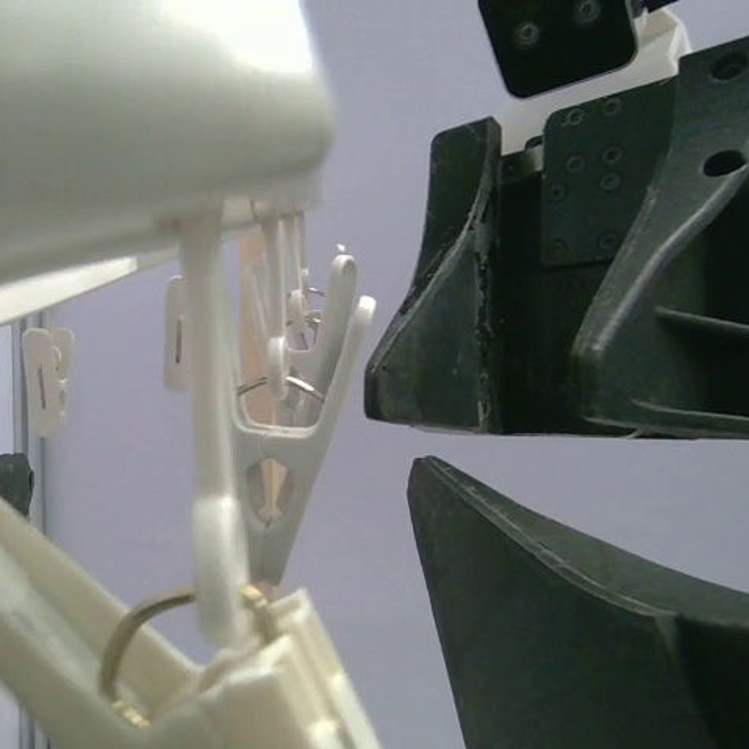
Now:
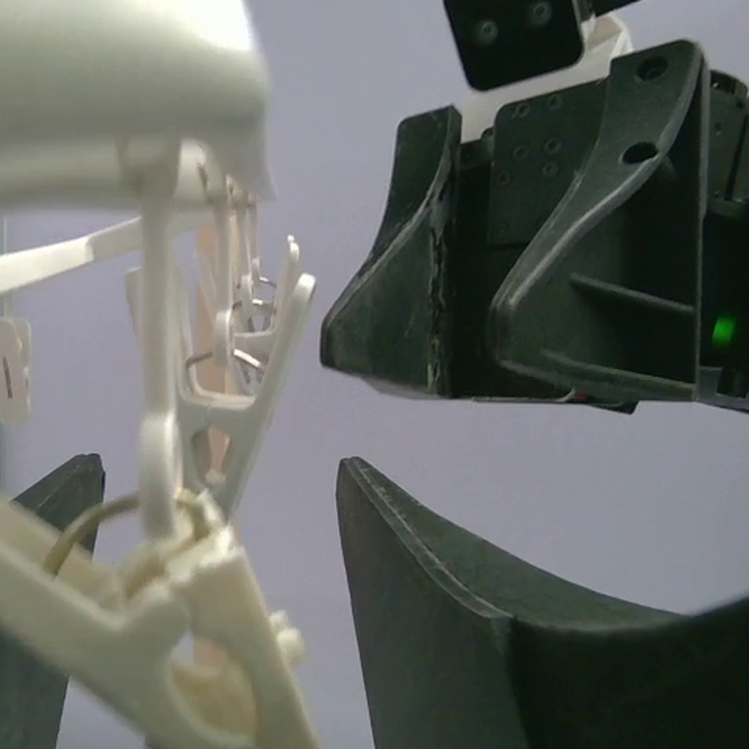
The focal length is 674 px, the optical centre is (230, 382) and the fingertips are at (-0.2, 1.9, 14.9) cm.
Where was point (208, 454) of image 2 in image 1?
[262, 489]
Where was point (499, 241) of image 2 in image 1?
[554, 262]
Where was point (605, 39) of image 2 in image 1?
[657, 37]
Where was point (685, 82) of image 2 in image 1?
out of view
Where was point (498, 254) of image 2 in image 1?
[550, 275]
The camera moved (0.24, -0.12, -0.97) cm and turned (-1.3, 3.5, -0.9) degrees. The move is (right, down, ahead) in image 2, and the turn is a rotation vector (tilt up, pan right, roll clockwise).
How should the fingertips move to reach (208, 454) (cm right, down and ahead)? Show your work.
Same point in image 1: (262, 489)
Lens distortion: too large to triangulate
Depth by eye ≈ 13.1 cm
Right of the camera = (x - centre x) · depth / focal length = (208 - 230) · 13.1 / 674 = -0.4 cm
Down from the camera = (y - centre y) · depth / focal length = (454 - 382) · 13.1 / 674 = 1.4 cm
Offset = (right, down, depth) - fingertips = (-0.4, 1.4, 13.1) - (-0.2, 1.9, 14.9) = (-0.2, -0.5, -1.8) cm
If I closed now, would that point be between the fingertips? maybe
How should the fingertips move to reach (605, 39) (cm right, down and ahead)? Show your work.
Same point in image 1: (657, 37)
Lens distortion: small
With the camera's turn undone = (657, 37) rotated by (1.3, -3.5, 0.9) degrees = (611, 37)
Shift in x = 611 - 605 = 6 px, too small to triangulate
Depth by eye ≈ 23.4 cm
Right of the camera ≈ 13.2 cm
Down from the camera ≈ -12.1 cm
Offset = (right, down, depth) - fingertips = (13.2, -12.1, 23.4) - (-0.2, 1.9, 14.9) = (13.4, -14.0, 8.5) cm
If I closed now, would that point be between the fingertips? no
